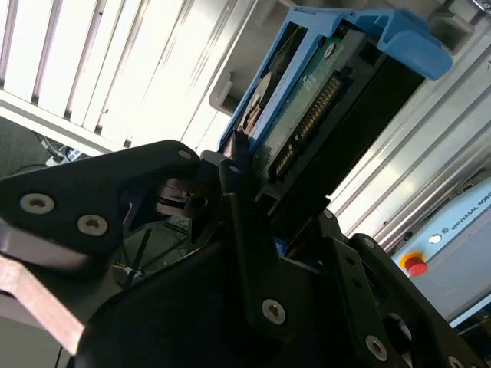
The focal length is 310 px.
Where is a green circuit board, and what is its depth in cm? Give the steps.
Position in the image: (319, 69)
Edges: (255, 174), (338, 39)
Apparent size = √((338 - 255)² + (174 - 39)²) = 158 px
Physical size ≈ 6.0 cm
Depth = focal length × physical size / apparent size = 310 × 6.0 / 158 = 11.8 cm
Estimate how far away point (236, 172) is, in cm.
11.9
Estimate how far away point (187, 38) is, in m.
0.341
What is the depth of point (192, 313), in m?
0.063
